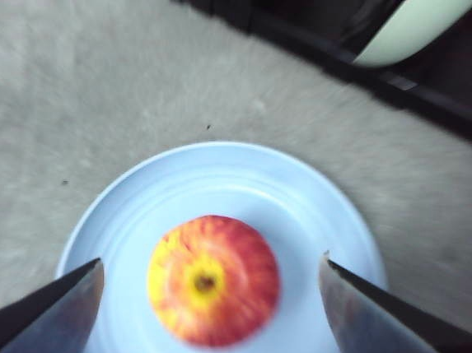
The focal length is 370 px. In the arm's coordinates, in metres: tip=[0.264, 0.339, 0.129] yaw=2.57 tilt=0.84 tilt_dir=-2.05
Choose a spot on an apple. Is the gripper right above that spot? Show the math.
Apple: pixel (212, 281)
Where the gripper would land: (223, 294)
Error right in the image ~ -0.005 m
Error up in the image ~ 0.005 m
Image right, in the arm's axes = (cos(yaw), sin(yaw)) = (cos(2.57), sin(2.57)) = (-0.841, 0.541)
Image up, in the arm's axes = (-sin(yaw), cos(yaw)) = (-0.541, -0.841)
Move = error right * image right + error up * image up = -0.005 * (-0.841, 0.541) + 0.005 * (-0.541, -0.841) = (0.001, -0.007) m
Goal = tip + move = (0.264, 0.339) + (0.001, -0.007) = (0.265, 0.332) m
Length of the move = sqrt(0.001**2 + (-0.007)**2) = 0.007 m
Lined up (within 0.02 m)? 0.007 < 0.02, so yes
